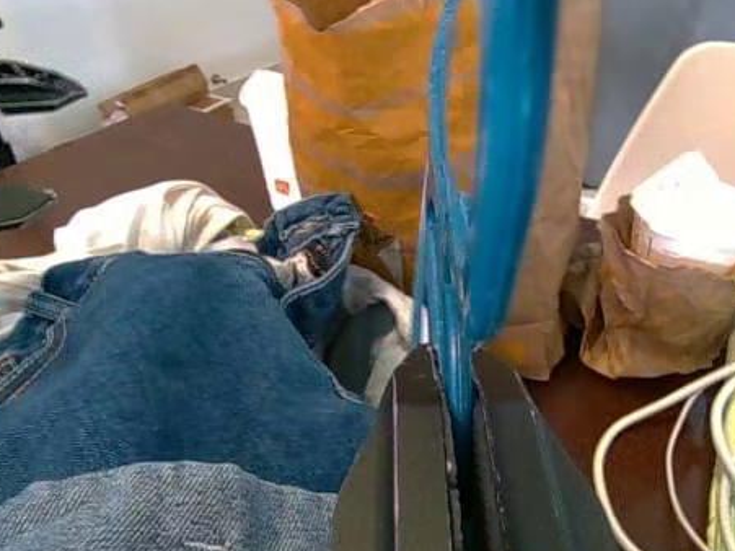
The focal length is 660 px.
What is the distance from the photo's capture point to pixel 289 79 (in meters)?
0.396

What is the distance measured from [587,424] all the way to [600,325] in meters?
0.078

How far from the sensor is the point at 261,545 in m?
0.162

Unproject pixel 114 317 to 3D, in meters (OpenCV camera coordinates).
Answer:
(-0.110, 0.018, 0.291)

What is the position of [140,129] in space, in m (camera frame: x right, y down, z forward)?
(-0.307, -0.199, 0.901)

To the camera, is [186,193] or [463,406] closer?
[463,406]

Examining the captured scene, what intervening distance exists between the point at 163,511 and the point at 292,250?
0.841ft

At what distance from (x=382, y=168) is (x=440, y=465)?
320 mm

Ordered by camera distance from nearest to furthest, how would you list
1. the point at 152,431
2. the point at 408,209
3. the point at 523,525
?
the point at 523,525 < the point at 152,431 < the point at 408,209

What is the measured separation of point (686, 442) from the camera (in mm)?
417

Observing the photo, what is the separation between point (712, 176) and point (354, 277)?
264 mm

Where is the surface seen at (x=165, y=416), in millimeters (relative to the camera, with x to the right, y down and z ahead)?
(-78, 55, 257)

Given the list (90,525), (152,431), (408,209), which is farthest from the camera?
(408,209)

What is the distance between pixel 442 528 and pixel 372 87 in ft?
1.038

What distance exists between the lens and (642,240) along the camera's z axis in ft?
1.424

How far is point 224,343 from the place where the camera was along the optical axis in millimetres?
286

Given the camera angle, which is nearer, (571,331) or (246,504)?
(246,504)

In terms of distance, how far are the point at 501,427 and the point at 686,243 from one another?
0.391m

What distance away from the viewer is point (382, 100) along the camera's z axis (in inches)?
14.21

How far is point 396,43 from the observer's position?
0.350 m

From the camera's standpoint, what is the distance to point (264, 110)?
0.627m

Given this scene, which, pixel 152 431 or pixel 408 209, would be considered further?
pixel 408 209

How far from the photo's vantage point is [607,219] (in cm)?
45.2
